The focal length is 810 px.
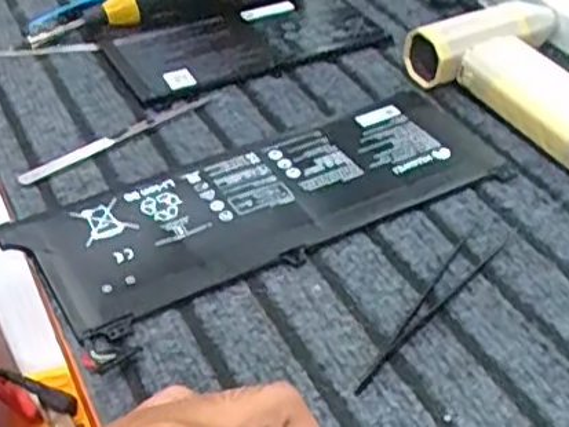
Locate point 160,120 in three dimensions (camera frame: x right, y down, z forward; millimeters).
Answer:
(-76, -57, 490)

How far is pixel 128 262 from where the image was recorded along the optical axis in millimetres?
387

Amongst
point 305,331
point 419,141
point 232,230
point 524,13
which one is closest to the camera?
point 305,331

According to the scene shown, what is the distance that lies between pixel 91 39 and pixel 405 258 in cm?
28.5

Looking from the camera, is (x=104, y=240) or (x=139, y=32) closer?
(x=104, y=240)

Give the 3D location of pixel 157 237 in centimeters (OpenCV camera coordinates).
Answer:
(-6.4, 1.2, 40.2)

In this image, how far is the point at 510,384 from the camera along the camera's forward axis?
1.147 feet

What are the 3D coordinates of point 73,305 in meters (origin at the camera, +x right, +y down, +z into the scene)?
(-0.096, 0.042, 0.363)

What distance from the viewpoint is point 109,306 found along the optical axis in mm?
366

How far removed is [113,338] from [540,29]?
35.5cm

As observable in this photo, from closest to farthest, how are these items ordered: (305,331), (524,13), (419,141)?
(305,331) < (419,141) < (524,13)

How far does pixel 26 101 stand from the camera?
501 millimetres

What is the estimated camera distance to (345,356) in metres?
0.36

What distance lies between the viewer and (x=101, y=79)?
1.716 ft

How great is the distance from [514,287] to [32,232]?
0.785ft

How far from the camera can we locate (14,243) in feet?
1.29

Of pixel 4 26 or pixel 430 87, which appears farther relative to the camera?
pixel 4 26

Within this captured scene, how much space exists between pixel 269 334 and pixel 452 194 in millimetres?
139

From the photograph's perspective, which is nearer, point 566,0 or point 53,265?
point 53,265

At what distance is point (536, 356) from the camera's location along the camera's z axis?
0.36m

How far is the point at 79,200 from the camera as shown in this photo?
42.7cm

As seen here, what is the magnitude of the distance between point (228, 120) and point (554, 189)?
19.2 centimetres

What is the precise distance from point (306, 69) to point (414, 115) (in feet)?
0.28
